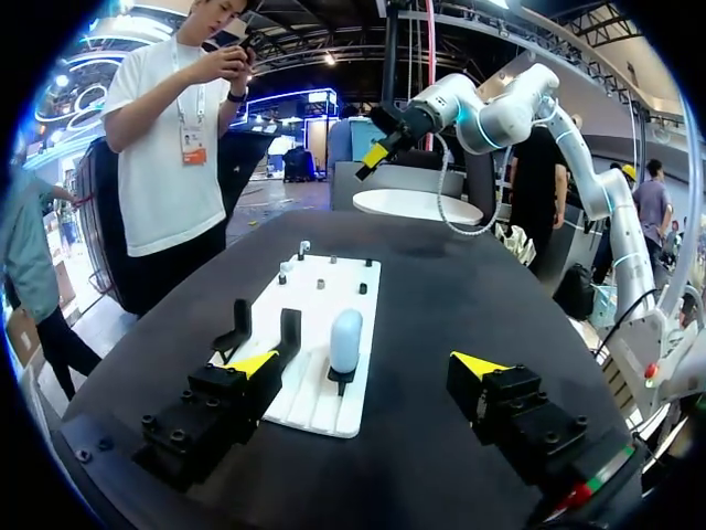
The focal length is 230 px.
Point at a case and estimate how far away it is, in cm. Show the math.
Pixel: (344, 337)
Endpoints: (329, 351), (359, 353)
Span in pixels = √((359 − 329)² + (353 − 351)²) = 30 px
Physical span ≈ 2.3 cm
Distance = focal length × physical span ÷ span in pixels = 230 × 2.3 ÷ 30 = 17.6 cm
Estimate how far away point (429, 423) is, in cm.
15.3
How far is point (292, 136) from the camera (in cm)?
538.9
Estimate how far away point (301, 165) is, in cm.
510.5
